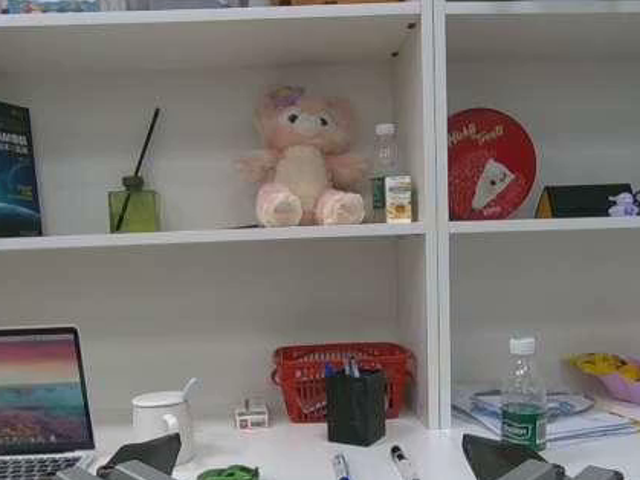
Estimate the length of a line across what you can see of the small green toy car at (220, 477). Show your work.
True span ≈ 8.0 cm
Edge pixels: (197, 477), (258, 477)
Span in pixels = 258 - 197 = 61 px
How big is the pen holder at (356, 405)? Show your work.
True span ≈ 10.5 cm
Edge pixels: (356, 378), (356, 445)
Span in pixels = 445 - 378 = 67 px
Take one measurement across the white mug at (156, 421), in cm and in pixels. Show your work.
True span ≈ 8.3 cm
Edge pixels: (133, 421), (191, 421)
Span in pixels = 191 - 133 = 58 px
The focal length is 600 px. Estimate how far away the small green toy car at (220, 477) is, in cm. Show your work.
Distance = focal length × true span / span in pixels = 600 × 8.0 / 61 = 78.7 cm
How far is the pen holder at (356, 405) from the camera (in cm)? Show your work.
Distance = focal length × true span / span in pixels = 600 × 10.5 / 67 = 94.0 cm
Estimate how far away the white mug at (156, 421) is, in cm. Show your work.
Distance = focal length × true span / span in pixels = 600 × 8.3 / 58 = 85.9 cm
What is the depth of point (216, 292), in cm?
117.6
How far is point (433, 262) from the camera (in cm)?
95.3
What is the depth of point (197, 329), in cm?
118.2
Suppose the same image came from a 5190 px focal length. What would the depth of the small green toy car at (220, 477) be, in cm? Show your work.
Distance = focal length × true span / span in pixels = 5190 × 8.0 / 61 = 680.7 cm
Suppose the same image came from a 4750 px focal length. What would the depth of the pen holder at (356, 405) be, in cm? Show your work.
Distance = focal length × true span / span in pixels = 4750 × 10.5 / 67 = 744.4 cm
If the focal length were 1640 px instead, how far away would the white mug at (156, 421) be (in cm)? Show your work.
Distance = focal length × true span / span in pixels = 1640 × 8.3 / 58 = 234.7 cm
